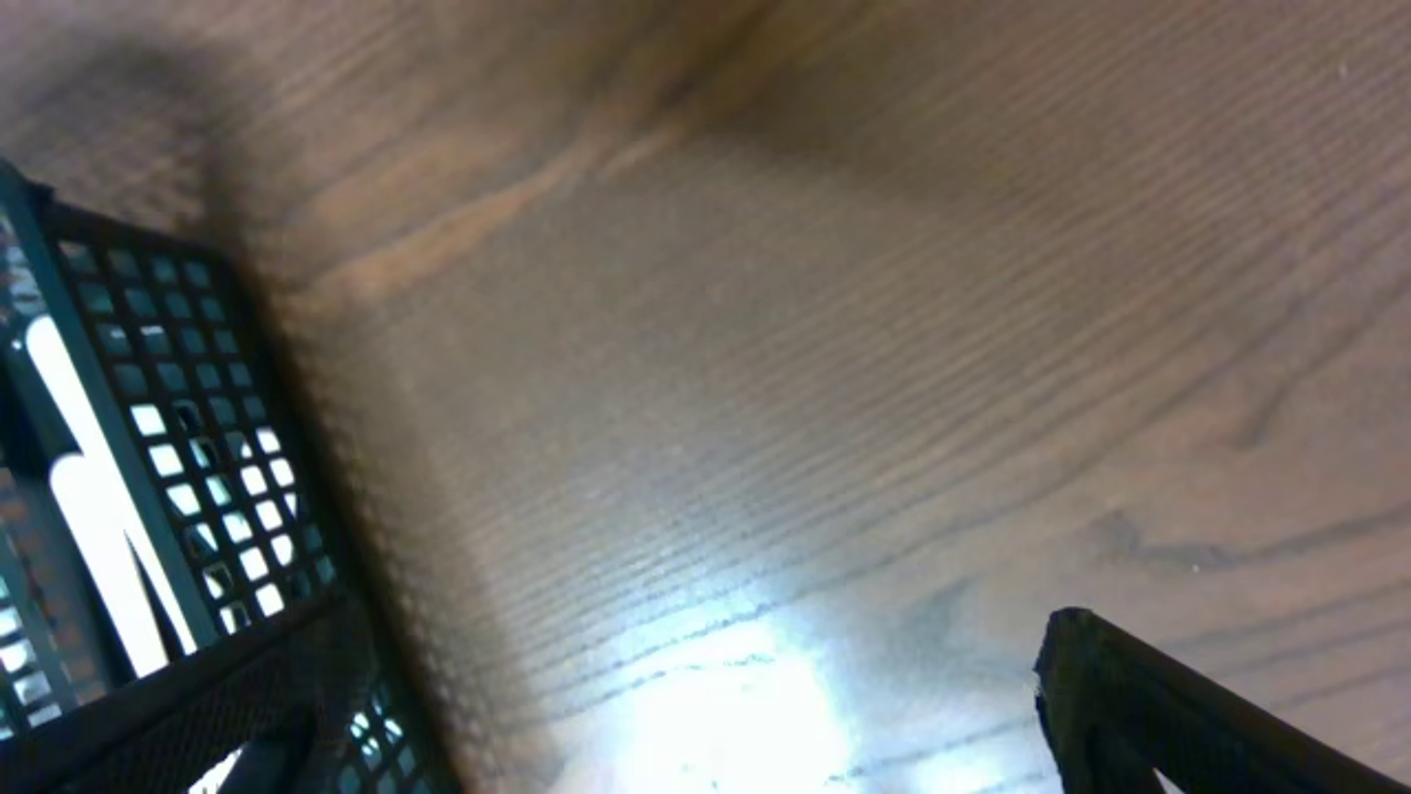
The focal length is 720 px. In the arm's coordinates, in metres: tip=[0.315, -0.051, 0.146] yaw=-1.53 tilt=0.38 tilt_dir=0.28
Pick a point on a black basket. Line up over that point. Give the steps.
Black basket: at (139, 294)
Going straight down, the gripper lands at: (744, 469)
Gap right in the image ~ -0.181 m
Gap up in the image ~ 0.057 m
Image right, in the arm's axes = (cos(yaw), sin(yaw)) = (cos(-1.53), sin(-1.53)) = (0.041, -0.999)
Image up, in the arm's axes = (-sin(yaw), cos(yaw)) = (0.999, 0.041)
Move = gap right * image right + gap up * image up = -0.181 * (0.041, -0.999) + 0.057 * (0.999, 0.041) = (0.050, 0.183) m
Goal = tip + move = (0.315, -0.051) + (0.050, 0.183) = (0.365, 0.132) m
Distance to move = sqrt(0.050**2 + 0.183**2) = 0.190 m
Already lined up (within 0.02 m)? 0.190 >= 0.02, so no
